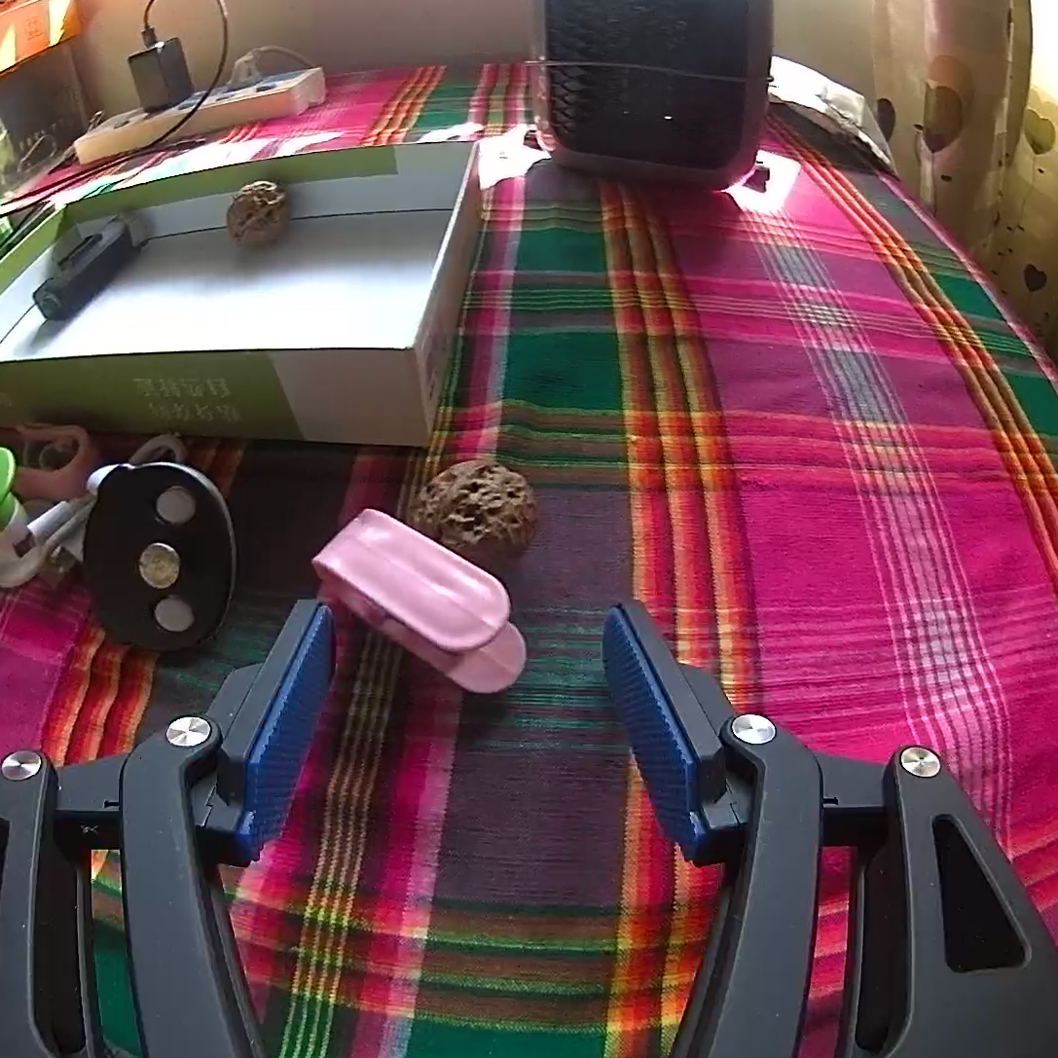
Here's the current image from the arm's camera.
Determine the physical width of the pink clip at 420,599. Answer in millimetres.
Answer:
Roughly 21 mm.
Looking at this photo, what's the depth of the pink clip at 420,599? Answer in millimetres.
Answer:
Roughly 114 mm.
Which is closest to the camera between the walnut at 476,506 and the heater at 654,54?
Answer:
The walnut.
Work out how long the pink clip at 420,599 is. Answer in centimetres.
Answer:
Roughly 4.8 cm.
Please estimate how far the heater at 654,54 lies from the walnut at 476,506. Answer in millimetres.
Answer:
Roughly 224 mm.
